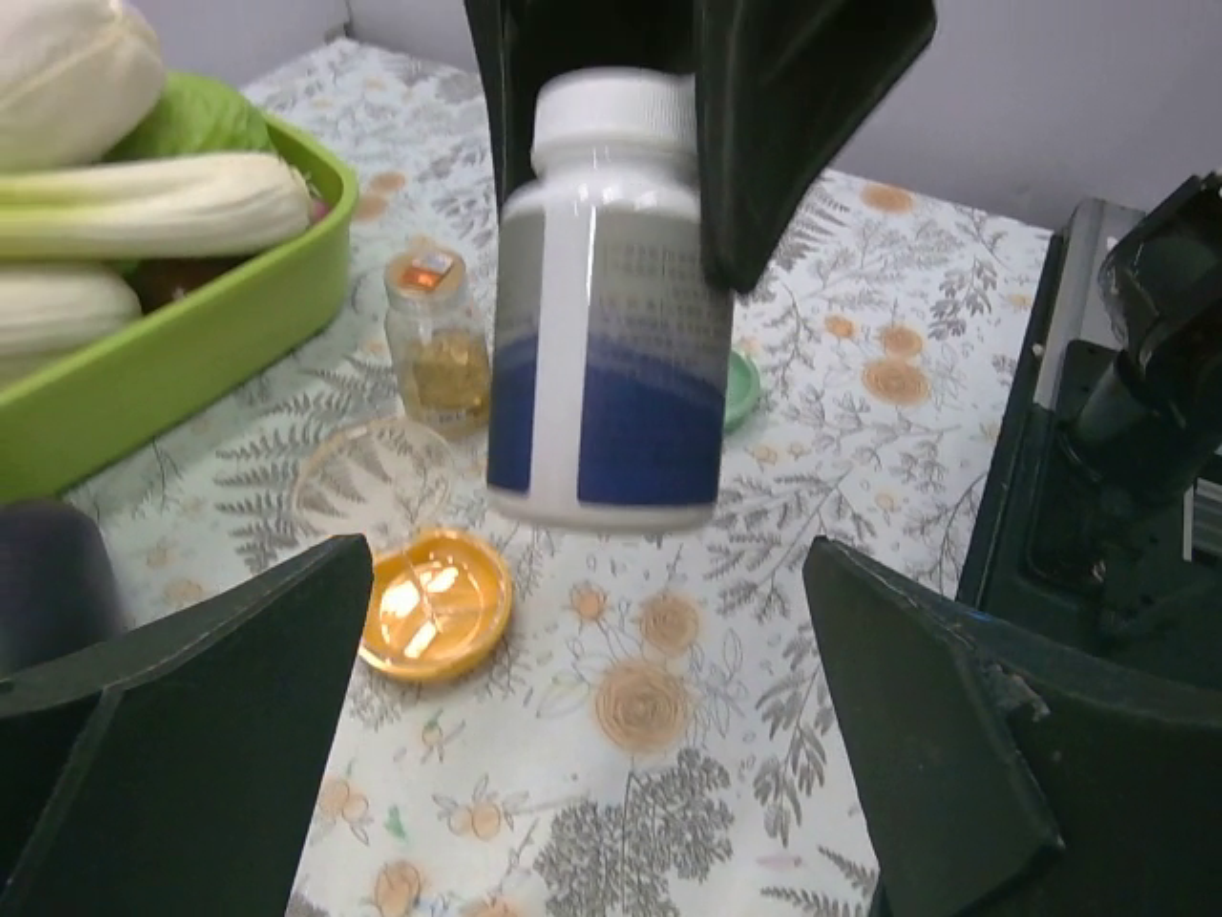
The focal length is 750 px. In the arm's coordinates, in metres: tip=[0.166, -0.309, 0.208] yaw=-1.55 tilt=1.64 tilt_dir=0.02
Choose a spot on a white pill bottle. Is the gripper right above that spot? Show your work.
White pill bottle: pixel (613, 325)
Spot straight below the gripper: (589, 556)
Offset right in the picture ≈ 0.003 m
Offset up in the picture ≈ 0.023 m
Picture right, in the arm's axes = (cos(yaw), sin(yaw)) = (cos(-1.55), sin(-1.55)) = (0.021, -1.000)
Picture up, in the arm's axes = (-sin(yaw), cos(yaw)) = (1.000, 0.021)
Move = offset right · picture right + offset up · picture up = 0.003 · (0.021, -1.000) + 0.023 · (1.000, 0.021) = (0.023, -0.003) m
Target = tip + move = (0.166, -0.309) + (0.023, -0.003) = (0.189, -0.312) m
Distance to move = √(0.023² + (-0.003)²) = 0.023 m
Lined up (within 0.02 m)? 0.023 ≥ 0.02, so no
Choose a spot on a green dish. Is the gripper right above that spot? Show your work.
Green dish: pixel (745, 377)
Spot straight below the gripper: (589, 556)
Offset right in the picture ≈ 0.089 m
Offset up in the picture ≈ 0.243 m
Picture right, in the arm's axes = (cos(yaw), sin(yaw)) = (cos(-1.55), sin(-1.55)) = (0.021, -1.000)
Picture up, in the arm's axes = (-sin(yaw), cos(yaw)) = (1.000, 0.021)
Move = offset right · picture right + offset up · picture up = 0.089 · (0.021, -1.000) + 0.243 · (1.000, 0.021) = (0.245, -0.084) m
Target = tip + move = (0.166, -0.309) + (0.245, -0.084) = (0.411, -0.393) m
Distance to move = √(0.245² + (-0.084)²) = 0.259 m
Lined up (within 0.02 m)? 0.259 ≥ 0.02, so no
